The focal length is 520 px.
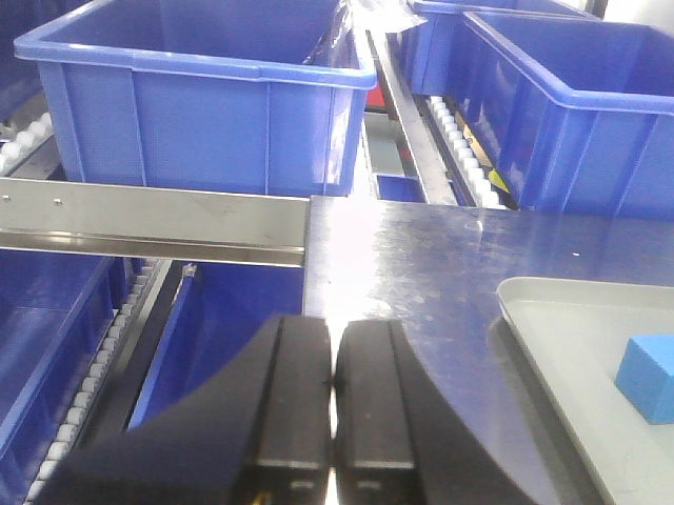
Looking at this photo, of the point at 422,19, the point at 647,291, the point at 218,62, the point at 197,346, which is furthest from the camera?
the point at 197,346

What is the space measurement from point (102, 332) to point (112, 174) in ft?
1.811

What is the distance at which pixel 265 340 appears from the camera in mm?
101

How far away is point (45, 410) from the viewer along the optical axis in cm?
81.6

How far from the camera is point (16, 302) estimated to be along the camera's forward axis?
1055mm

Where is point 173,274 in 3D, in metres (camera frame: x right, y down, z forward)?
(-0.350, 0.101, 1.187)

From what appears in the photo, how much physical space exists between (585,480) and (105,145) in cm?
52.6

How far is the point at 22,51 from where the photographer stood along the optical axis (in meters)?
0.527

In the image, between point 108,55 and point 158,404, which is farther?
point 158,404

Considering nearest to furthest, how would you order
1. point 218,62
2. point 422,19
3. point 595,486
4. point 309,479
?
point 309,479
point 595,486
point 218,62
point 422,19

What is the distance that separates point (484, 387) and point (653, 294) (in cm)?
17.5

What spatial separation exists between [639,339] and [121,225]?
1.609ft

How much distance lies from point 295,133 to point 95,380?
669 millimetres

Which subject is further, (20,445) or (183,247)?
(20,445)

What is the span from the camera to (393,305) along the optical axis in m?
0.377

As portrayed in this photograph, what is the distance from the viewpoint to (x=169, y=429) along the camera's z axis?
0.068 metres

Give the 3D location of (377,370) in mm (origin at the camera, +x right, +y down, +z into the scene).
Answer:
(9, 25, 92)

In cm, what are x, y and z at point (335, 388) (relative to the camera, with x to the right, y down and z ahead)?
(0.1, 3.0, 9.8)

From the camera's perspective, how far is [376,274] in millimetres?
416

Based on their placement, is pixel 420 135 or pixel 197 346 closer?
pixel 420 135

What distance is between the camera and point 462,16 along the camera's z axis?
0.891m

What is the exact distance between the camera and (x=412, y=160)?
0.697 meters

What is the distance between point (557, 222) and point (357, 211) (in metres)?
0.202
